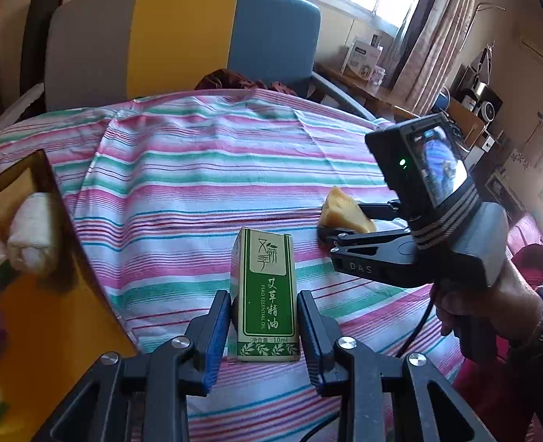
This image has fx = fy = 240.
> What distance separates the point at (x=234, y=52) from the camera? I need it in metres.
0.742
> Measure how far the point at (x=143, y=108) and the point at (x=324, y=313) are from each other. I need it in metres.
0.487
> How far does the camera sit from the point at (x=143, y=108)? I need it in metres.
0.405
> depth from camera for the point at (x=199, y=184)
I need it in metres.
0.260
